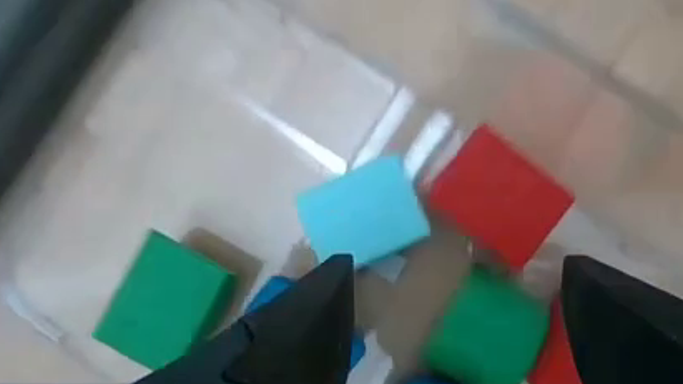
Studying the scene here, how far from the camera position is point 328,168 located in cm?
19.7

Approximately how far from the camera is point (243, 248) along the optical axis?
0.200 meters

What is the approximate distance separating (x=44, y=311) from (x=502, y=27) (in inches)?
7.74

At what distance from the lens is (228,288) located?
186 mm

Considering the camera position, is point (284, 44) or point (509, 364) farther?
point (284, 44)

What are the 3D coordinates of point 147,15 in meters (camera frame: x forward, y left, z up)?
(0.210, 0.071, 0.066)

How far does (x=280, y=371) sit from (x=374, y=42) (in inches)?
6.03

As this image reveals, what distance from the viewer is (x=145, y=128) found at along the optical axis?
208 mm

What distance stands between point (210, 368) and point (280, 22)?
0.160m

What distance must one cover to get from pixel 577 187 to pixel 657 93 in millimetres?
45

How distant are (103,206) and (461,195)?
13.1 cm

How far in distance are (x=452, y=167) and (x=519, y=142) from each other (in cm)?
3.7

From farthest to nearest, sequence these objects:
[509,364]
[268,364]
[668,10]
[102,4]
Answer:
1. [102,4]
2. [668,10]
3. [509,364]
4. [268,364]

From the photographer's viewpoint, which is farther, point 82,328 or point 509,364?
point 82,328

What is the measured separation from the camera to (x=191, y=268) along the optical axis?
0.179 metres

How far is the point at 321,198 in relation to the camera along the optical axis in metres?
0.175

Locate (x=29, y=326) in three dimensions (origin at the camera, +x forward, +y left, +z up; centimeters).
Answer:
(21.0, 11.3, -4.9)

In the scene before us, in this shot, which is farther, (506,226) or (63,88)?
(63,88)

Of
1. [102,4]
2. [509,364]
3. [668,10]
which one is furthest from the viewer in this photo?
[102,4]

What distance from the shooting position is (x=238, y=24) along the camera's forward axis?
205 millimetres

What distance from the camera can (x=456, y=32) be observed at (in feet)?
0.633

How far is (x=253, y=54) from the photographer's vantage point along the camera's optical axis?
0.203m

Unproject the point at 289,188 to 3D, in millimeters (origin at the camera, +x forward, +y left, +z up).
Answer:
(199, 18, 1)
